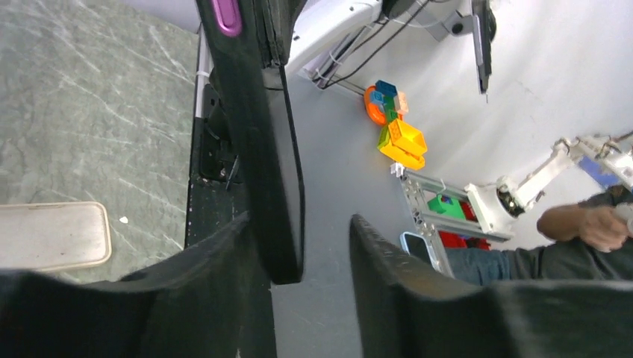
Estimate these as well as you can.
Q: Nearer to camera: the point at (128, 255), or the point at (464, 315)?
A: point at (464, 315)
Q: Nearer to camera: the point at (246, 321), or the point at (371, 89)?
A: point at (246, 321)
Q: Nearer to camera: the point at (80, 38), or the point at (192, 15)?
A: point at (80, 38)
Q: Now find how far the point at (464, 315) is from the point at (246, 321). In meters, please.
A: 0.411
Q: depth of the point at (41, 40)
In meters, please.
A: 0.448
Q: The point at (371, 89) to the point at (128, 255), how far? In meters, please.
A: 0.735
